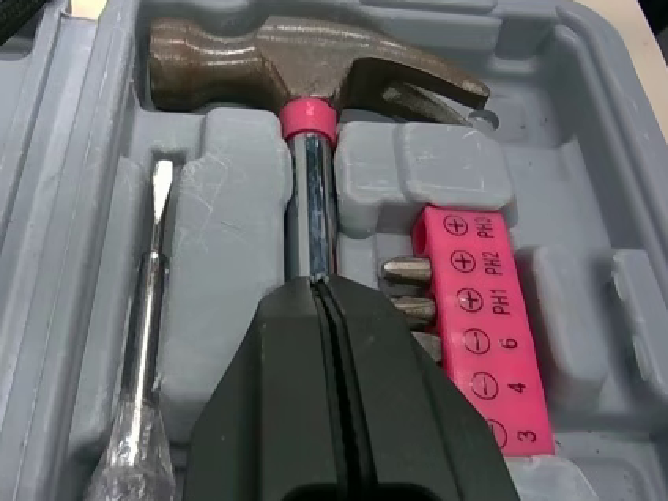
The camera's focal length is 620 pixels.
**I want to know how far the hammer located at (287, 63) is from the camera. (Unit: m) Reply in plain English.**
The hammer located at (287, 63) is at a depth of 0.126 meters.

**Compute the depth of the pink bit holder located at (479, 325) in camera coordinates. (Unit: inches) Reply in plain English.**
The estimated depth of the pink bit holder located at (479, 325) from the camera is 3.9 inches.

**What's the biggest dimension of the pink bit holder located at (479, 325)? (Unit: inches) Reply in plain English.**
The estimated length of the pink bit holder located at (479, 325) is 1.7 inches.

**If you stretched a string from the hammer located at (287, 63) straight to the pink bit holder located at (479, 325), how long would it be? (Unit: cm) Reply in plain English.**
The direct distance between the hammer located at (287, 63) and the pink bit holder located at (479, 325) works out to 6.4 centimeters.

